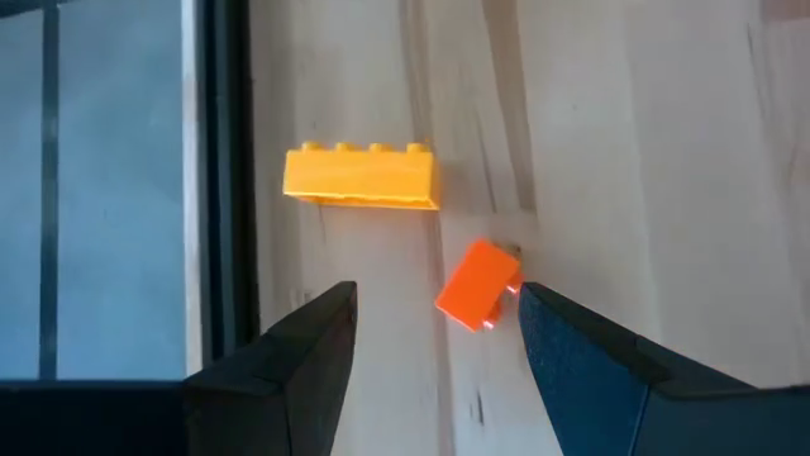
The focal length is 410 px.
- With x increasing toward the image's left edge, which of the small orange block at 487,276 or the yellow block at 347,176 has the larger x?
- The yellow block.
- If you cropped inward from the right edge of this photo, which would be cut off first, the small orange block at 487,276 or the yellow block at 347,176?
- The small orange block.
